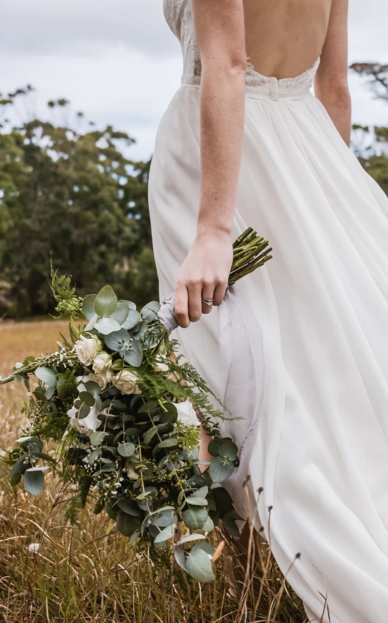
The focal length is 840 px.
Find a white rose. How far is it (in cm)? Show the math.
Position in the image: (86, 422)
Edge pixels: (71, 408), (96, 430)
Apparent span = √((96 − 71)² + (430 − 408)²) = 33 px
Real span ≈ 5.4 cm
Depth = focal length × real span ÷ apparent span = 840 × 5.4 ÷ 33 = 137.5 cm
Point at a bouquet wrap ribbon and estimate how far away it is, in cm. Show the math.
Position in the image: (235, 379)
Edge pixels: (227, 288), (246, 514)
Apparent span = √((246 − 227)² + (514 − 288)²) = 227 px
Real span ≈ 39.7 cm
Depth = focal length × real span ÷ apparent span = 840 × 39.7 ÷ 227 = 146.9 cm
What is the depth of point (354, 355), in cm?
152.5
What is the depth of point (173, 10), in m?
1.74
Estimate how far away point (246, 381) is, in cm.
145.8
